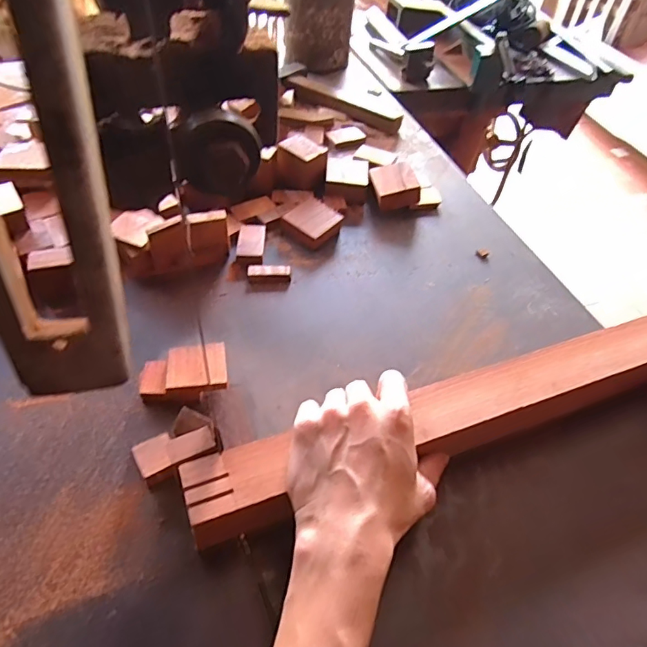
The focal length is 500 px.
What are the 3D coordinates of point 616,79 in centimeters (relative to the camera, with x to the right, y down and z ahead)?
(63.2, -52.9, 107.3)

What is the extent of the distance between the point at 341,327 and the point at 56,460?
280 millimetres

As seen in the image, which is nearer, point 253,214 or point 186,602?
point 186,602

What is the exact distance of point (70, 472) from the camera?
392mm

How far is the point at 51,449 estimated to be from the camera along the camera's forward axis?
0.401 meters

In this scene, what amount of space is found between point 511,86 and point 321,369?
845mm

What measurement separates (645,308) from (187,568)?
77.23 inches

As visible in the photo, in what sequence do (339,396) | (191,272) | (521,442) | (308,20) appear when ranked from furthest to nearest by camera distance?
(308,20), (191,272), (521,442), (339,396)

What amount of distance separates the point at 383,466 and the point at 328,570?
7.1 cm

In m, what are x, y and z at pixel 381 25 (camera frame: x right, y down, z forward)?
(0.137, -0.700, 1.140)

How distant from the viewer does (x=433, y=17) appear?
1102mm

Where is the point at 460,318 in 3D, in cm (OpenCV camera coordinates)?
(14.3, -0.6, 52.8)

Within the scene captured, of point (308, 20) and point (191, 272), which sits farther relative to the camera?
point (308, 20)

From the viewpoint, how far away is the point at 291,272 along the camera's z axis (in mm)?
552

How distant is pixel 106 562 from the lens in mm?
352

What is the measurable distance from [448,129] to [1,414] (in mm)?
1217

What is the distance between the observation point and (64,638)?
0.321m

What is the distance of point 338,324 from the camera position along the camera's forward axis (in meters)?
0.513

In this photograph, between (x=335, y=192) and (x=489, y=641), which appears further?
(x=335, y=192)

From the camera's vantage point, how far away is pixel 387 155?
681 mm

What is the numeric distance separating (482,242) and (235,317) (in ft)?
1.060

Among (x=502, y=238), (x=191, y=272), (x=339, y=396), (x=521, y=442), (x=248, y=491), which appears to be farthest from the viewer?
(x=502, y=238)

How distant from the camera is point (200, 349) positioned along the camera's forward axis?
0.445 meters
